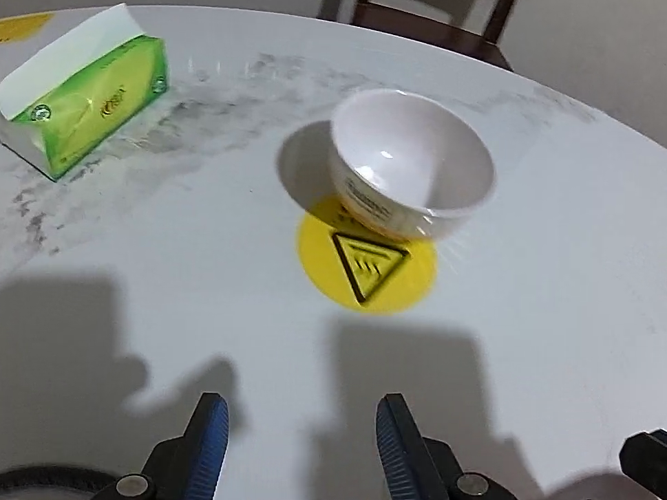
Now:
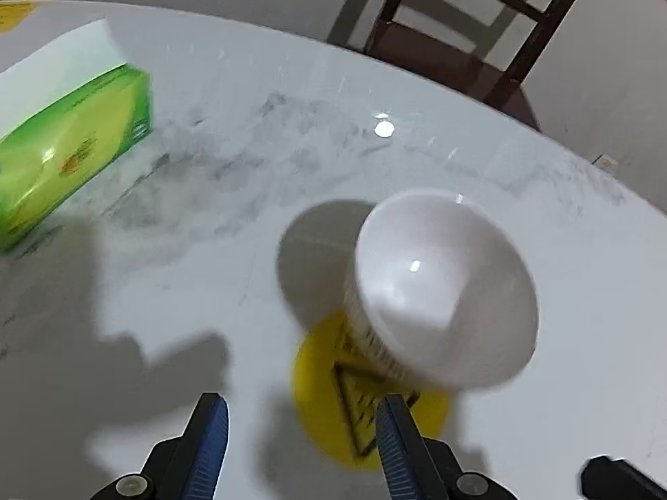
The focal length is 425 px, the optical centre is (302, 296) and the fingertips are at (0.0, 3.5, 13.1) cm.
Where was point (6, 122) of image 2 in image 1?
[54, 78]
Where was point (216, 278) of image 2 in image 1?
[229, 179]
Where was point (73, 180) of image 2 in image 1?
[110, 122]
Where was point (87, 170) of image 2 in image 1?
[120, 114]
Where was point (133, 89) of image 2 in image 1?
[151, 52]
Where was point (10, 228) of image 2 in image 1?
[61, 157]
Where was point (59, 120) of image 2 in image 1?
[96, 75]
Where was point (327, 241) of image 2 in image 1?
[317, 149]
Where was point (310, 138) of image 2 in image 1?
[297, 82]
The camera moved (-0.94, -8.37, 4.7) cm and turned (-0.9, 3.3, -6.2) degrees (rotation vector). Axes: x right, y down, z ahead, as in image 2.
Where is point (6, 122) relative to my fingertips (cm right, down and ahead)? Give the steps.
Same point in image 1: (54, 78)
Lens distortion: too large to triangulate
Estimated depth ≈ 17.6 cm
Right of the camera ≈ -16.2 cm
Down from the camera ≈ -9.6 cm
Offset = (right, down, depth) − fingertips = (-16.2, -9.6, 17.6) − (0.0, 3.5, 13.1) = (-16.2, -13.1, 4.5) cm
Would the fingertips close on that exact spot? no
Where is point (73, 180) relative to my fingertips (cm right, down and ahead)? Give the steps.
Same point in image 1: (110, 122)
Lens distortion: too large to triangulate
Estimated depth ≈ 22.3 cm
Right of the camera ≈ -13.8 cm
Down from the camera ≈ -7.0 cm
Offset = (right, down, depth) − fingertips = (-13.8, -7.0, 22.3) − (0.0, 3.5, 13.1) = (-13.8, -10.5, 9.2) cm
Would the fingertips close on that exact spot? no
